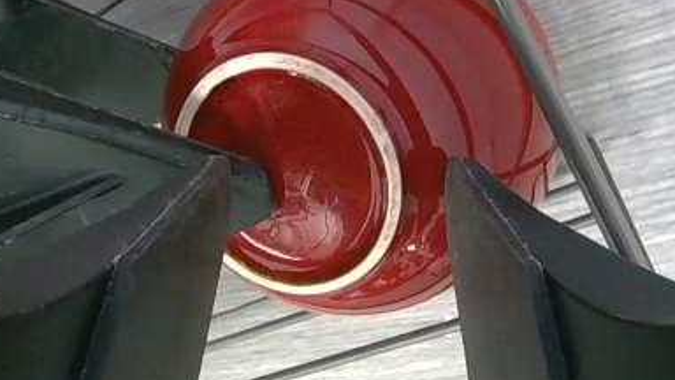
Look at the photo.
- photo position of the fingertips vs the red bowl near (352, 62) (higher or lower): lower
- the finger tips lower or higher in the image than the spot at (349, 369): higher
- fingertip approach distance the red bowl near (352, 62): 1.8 centimeters
